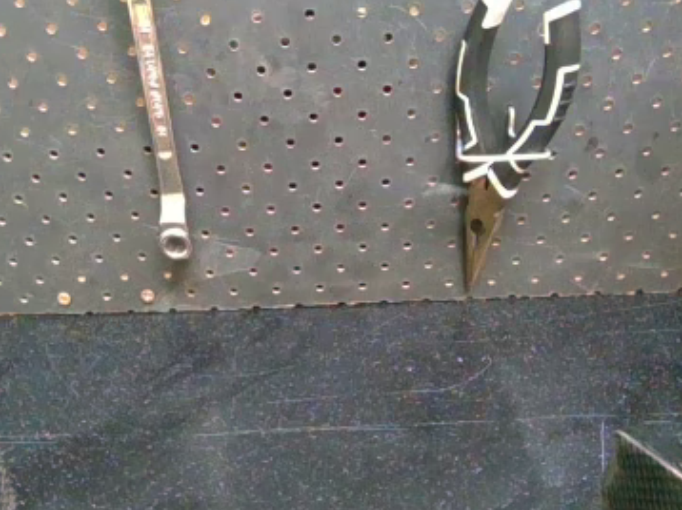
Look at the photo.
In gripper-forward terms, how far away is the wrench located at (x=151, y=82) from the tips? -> 23.6 cm.
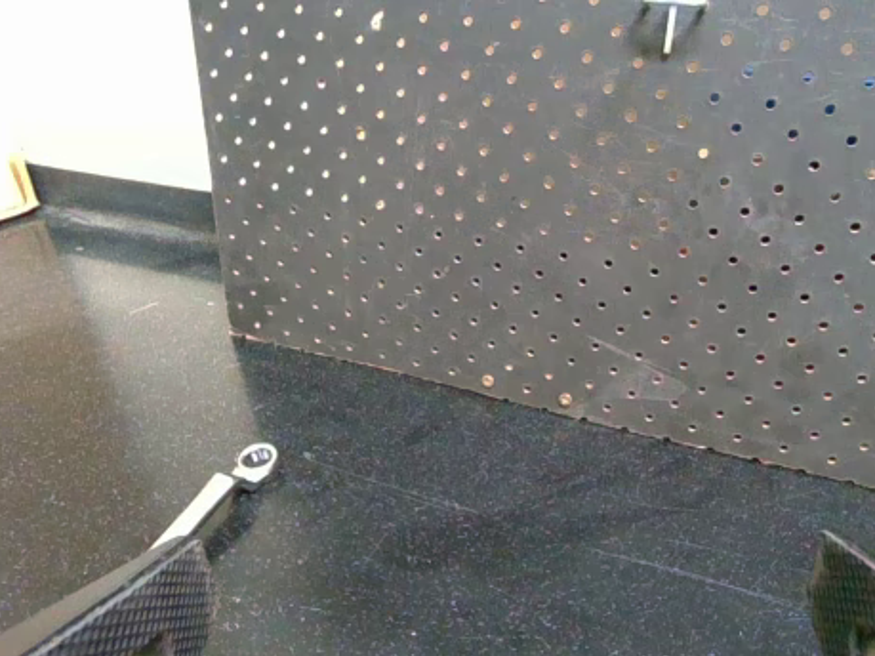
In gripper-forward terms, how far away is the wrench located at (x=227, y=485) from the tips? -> 16.6 cm.
